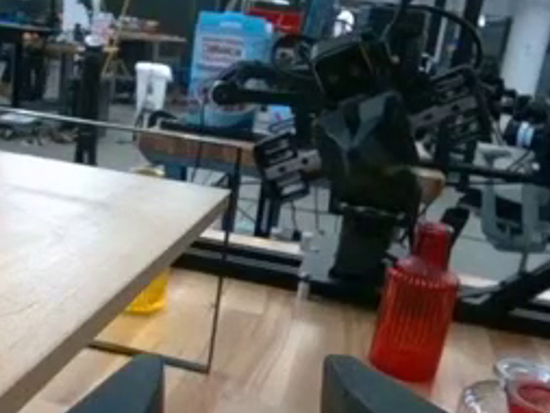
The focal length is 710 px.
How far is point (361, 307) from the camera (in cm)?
74.0
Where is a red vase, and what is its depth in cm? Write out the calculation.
Pixel: (425, 283)
Edges: (382, 293), (453, 308)
Span in pixels = sqrt((453 - 382)^2 + (308 - 293)^2) = 73 px
Physical span: about 5.7 cm
Depth = focal length * physical span / span in pixels = 710 * 5.7 / 73 = 55.4 cm
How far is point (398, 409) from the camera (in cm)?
8.4
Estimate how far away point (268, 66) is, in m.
1.73
